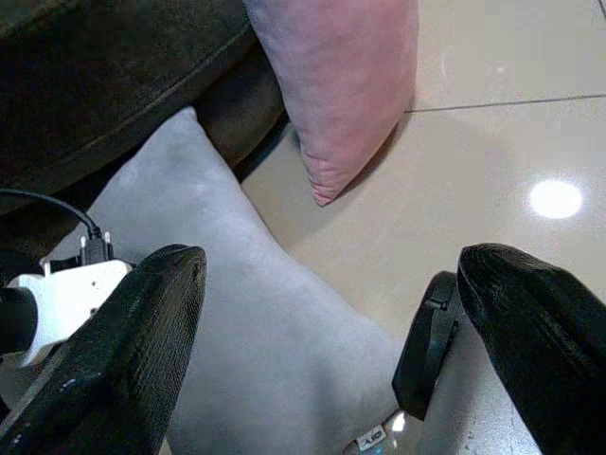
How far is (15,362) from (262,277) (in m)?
0.20

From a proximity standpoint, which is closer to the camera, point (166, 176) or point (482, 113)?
point (166, 176)

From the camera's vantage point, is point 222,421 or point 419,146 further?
point 419,146

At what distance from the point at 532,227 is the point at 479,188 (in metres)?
0.08

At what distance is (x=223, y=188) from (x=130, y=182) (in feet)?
0.35

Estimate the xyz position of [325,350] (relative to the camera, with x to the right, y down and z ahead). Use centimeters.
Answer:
(2.0, 11.4, 34.9)

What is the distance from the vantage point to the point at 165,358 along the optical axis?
2.90 inches

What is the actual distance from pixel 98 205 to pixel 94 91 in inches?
5.17

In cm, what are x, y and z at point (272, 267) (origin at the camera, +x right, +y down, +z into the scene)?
(-3.0, 4.3, 38.0)

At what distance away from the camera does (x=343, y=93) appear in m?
0.43

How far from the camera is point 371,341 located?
361 mm

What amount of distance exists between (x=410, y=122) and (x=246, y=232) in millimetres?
364

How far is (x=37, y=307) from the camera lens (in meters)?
0.25

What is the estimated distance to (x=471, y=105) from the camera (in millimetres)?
605

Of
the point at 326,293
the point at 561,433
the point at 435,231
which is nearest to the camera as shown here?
the point at 561,433

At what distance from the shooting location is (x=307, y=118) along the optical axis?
1.530 feet

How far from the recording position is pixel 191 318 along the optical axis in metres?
0.09

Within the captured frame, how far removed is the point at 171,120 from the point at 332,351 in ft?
1.02

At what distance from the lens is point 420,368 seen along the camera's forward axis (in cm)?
17.0

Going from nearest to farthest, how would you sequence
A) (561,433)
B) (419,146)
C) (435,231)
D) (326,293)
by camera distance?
(561,433) < (326,293) < (435,231) < (419,146)

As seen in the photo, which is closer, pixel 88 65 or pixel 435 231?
pixel 88 65

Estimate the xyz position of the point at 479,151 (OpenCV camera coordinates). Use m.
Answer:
(0.258, -0.106, 0.562)

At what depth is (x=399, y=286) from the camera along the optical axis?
498 millimetres
